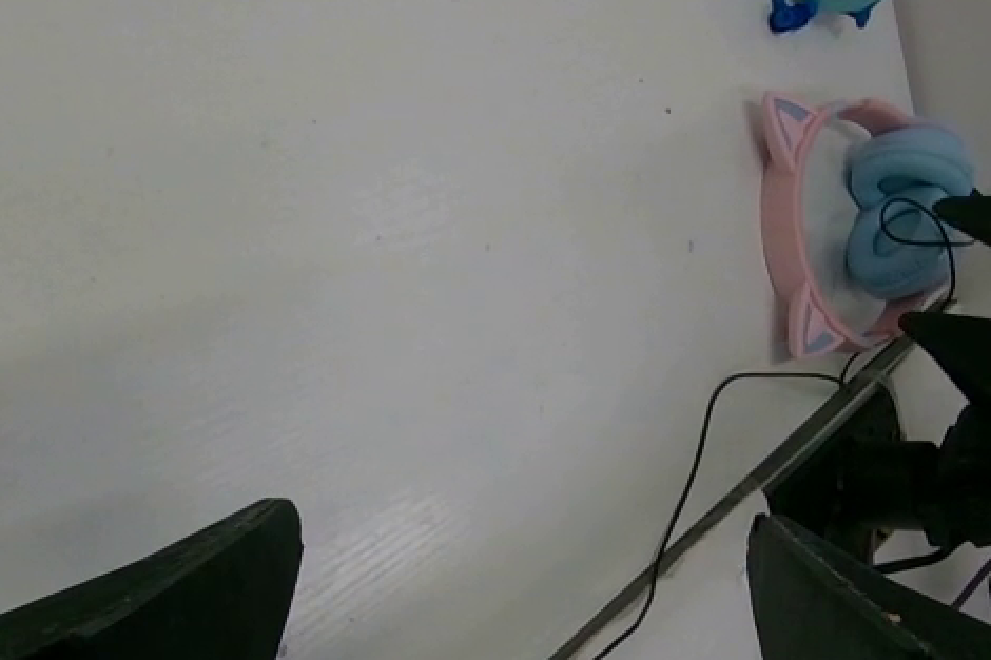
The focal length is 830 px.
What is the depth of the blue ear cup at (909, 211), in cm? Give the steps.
Actual span ≈ 12.1 cm
Opposite edges: (907, 296), (912, 128)
Apparent span = √((912 − 907)² + (296 − 128)²) = 168 px
Distance = focal length × actual span / apparent span = 830 × 12.1 / 168 = 59.8 cm
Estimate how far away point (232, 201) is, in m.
0.294
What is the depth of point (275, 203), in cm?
30.5
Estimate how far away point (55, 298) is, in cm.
25.3
